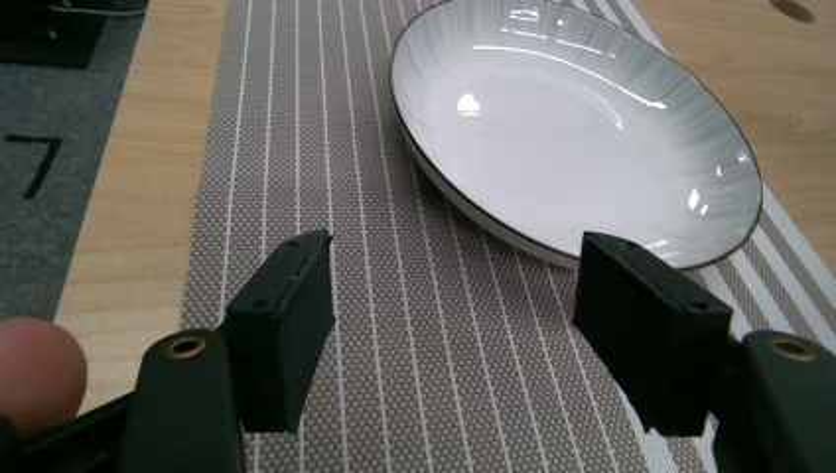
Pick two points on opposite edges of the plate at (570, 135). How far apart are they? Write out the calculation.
Physical size ≈ 17.0 cm
Edges: (397, 45), (748, 234)
Size in pixels = √((748 - 397)² + (234 - 45)²) = 399 px
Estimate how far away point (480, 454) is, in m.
0.137
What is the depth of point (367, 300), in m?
0.157
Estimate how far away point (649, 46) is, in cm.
24.4
